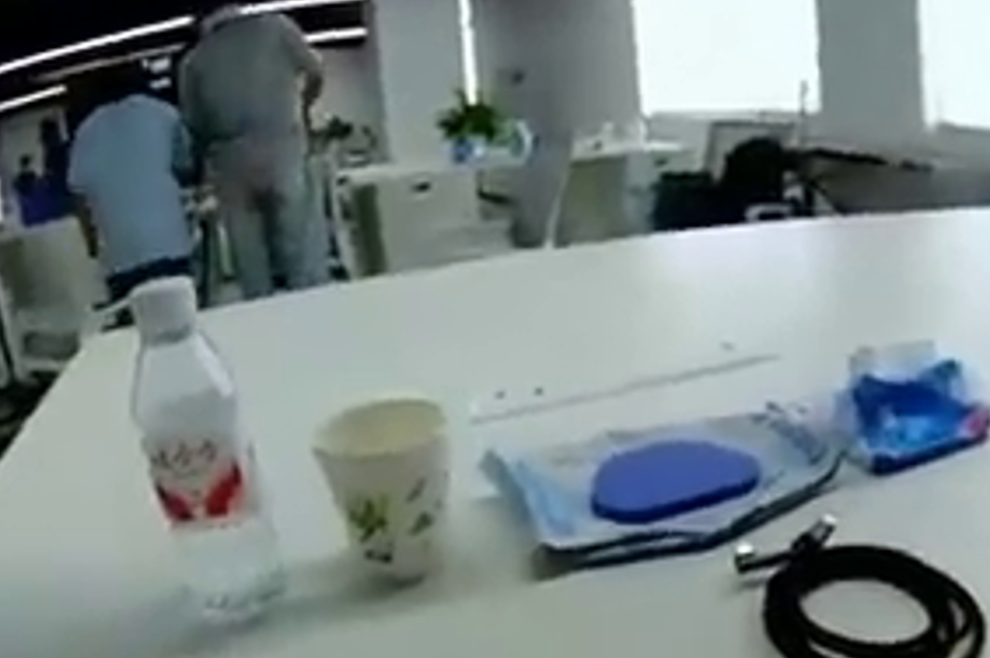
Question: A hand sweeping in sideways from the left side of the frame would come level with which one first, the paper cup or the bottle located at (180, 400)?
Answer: the bottle

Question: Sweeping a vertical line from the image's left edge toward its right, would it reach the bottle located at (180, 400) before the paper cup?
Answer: yes

